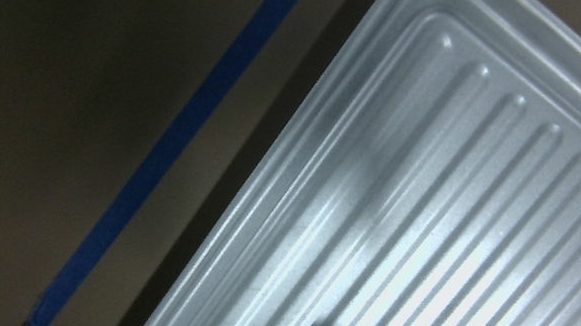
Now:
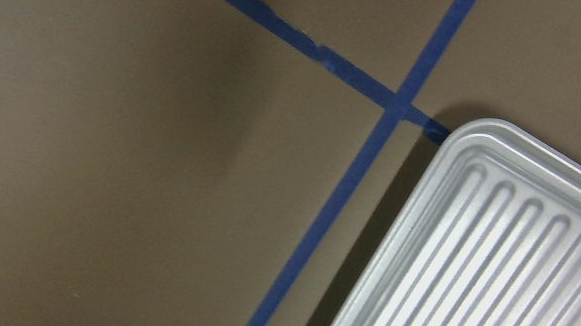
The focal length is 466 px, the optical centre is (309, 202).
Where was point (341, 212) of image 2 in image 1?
[235, 81]
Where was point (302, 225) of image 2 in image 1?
[175, 95]
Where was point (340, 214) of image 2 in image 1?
[233, 84]
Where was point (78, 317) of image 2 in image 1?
out of view
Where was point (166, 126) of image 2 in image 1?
out of view
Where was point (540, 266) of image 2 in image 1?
[514, 197]
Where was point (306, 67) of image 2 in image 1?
out of view
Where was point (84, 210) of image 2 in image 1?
out of view
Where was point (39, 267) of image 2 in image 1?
out of view
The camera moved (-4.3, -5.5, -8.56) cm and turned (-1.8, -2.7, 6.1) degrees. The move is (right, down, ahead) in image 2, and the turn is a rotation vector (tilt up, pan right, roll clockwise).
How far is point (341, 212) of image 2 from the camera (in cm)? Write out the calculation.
Same point in image 1: (235, 81)
Lens distortion: small
Without the rotation = (235, 81) rotated by (1.8, 2.7, -6.1) degrees = (244, 74)
Parallax in y = 74 − 212 = -138 px
Pixels from centre = 74 − 202 = -128 px
Depth = (focal length × move down − pixels from centre × move ahead) / parallax = (466 × (-5.5) − (-128) × (-8.56)) / (-138) = (-2563 − 1095.68) / (-138) = -3658.68 / (-138) = 26.5 cm
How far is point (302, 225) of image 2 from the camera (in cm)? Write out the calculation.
Same point in image 1: (175, 95)
Lens distortion: small
Without the rotation = (175, 95) rotated by (1.8, 2.7, -6.1) degrees = (186, 95)
Parallax in y = 95 − 225 = -130 px
Pixels from centre = 95 − 202 = -107 px
Depth = (focal length × move down − pixels from centre × move ahead) / parallax = (466 × (-5.5) − (-107) × (-8.56)) / (-130) = (-2563 − 915.92) / (-130) = -3478.92 / (-130) = 26.8 cm
